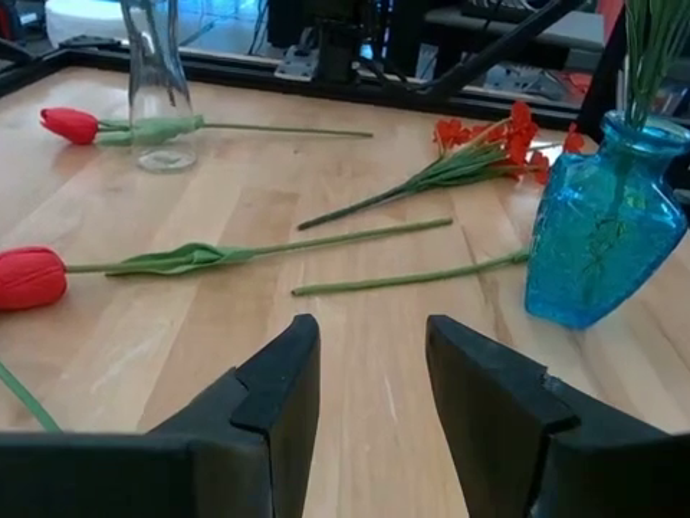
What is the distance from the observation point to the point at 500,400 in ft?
0.238

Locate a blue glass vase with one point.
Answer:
(594, 232)

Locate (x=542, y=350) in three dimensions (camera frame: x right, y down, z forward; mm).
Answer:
(123, 57, 292)

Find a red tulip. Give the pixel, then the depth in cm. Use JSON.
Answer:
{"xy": [74, 124], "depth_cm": 42.4}

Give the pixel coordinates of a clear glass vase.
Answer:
(163,87)

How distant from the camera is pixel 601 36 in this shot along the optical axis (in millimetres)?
905

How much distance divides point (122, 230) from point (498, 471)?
326mm

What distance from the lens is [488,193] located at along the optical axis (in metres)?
0.467

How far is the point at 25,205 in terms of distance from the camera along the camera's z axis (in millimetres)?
346

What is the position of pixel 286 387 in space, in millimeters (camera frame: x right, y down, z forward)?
(-9, 19, 70)

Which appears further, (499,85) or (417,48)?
(417,48)

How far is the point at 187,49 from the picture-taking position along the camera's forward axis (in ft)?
2.290

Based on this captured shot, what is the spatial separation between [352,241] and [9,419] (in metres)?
0.242

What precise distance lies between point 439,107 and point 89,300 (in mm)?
535

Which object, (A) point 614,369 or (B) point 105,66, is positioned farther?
(B) point 105,66

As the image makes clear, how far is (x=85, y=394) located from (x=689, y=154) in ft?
2.591

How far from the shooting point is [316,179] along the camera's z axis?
0.445m

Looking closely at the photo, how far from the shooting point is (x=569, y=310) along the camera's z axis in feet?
1.001

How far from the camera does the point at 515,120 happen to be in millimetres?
503

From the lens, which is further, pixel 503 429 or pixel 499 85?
pixel 499 85
